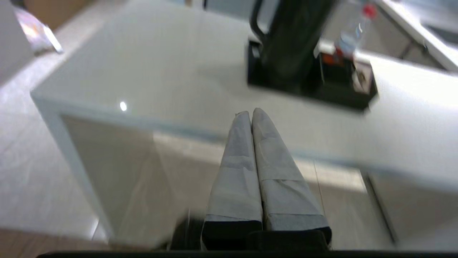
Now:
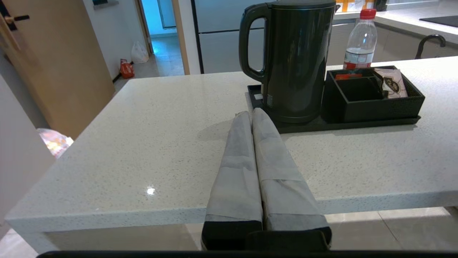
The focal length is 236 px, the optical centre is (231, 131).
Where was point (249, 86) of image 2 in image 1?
[249, 41]
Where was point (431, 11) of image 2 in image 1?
[435, 16]
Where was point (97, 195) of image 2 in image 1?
[108, 97]
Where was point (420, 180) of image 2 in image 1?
[347, 152]
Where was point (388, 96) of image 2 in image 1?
[354, 87]
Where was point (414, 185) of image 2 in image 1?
[341, 155]
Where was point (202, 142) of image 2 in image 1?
[199, 79]
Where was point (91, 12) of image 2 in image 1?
out of view
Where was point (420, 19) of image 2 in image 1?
[421, 22]
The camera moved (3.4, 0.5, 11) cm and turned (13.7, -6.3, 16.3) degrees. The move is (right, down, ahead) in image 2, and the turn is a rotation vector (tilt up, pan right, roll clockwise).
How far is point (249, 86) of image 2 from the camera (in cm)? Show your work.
Same point in image 1: (249, 41)
Lens distortion: small
Corrected for the turn = (249, 41) rotated by (-13.7, 6.3, -16.3) degrees = (256, 95)
Disparity in y = 95 − 86 = 9 px, too small to triangulate
Depth ≈ 72.5 cm
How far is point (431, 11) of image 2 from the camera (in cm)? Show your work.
Same point in image 1: (435, 16)
Lens distortion: small
Corrected for the turn = (435, 16) rotated by (-13.7, 6.3, -16.3) degrees = (424, 19)
Disparity in y = 19 − 11 = 8 px, too small to triangulate
Depth ≈ 171.9 cm
